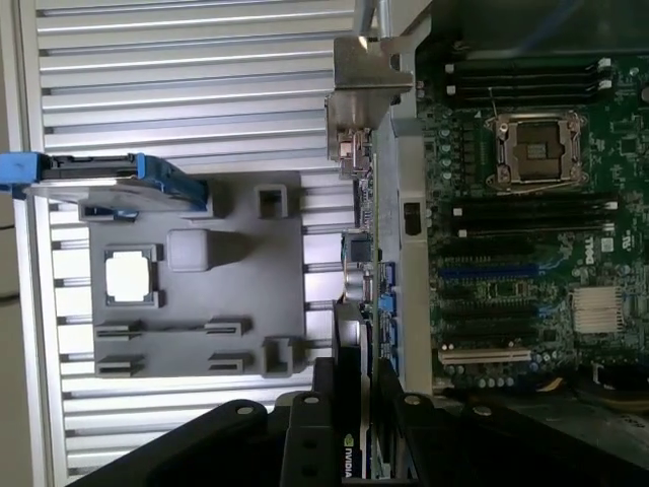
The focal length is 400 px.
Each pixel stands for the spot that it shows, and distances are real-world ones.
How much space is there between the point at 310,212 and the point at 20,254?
306 mm

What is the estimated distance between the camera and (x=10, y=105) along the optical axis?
16.18 inches

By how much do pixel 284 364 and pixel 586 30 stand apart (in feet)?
1.316

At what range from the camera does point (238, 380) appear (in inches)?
16.41

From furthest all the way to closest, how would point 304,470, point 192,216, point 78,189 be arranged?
point 192,216 > point 78,189 > point 304,470

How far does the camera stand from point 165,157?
41.3cm

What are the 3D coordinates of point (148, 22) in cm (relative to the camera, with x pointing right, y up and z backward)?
(-18.2, 23.2, -40.9)

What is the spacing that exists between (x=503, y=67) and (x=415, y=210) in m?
0.242

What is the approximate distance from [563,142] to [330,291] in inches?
10.65

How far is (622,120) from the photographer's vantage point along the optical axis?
1.273 feet

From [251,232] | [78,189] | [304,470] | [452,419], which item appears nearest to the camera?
[304,470]

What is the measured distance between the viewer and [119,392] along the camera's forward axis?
0.417 meters

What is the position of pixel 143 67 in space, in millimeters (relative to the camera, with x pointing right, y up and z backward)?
(-188, 187, -411)

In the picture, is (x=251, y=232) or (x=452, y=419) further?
(x=251, y=232)

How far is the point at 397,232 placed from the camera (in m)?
0.249

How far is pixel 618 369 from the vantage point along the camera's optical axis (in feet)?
1.278

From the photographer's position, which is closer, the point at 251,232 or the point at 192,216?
the point at 192,216

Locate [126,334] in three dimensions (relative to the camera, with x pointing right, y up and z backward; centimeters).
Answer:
(-19.3, -8.4, -38.7)

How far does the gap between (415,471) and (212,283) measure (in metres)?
0.352

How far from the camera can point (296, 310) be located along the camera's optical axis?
41.1 centimetres

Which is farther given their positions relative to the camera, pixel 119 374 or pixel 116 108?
pixel 116 108

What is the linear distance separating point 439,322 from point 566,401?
0.436 ft

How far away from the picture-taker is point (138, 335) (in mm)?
405
